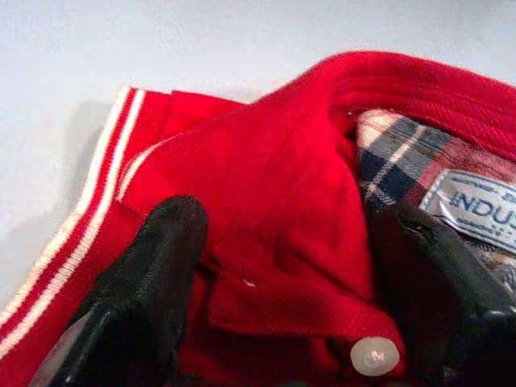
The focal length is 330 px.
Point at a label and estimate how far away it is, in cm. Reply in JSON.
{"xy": [473, 203], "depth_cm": 9.8}
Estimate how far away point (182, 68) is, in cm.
19.4
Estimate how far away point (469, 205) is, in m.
0.099
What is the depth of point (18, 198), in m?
0.119
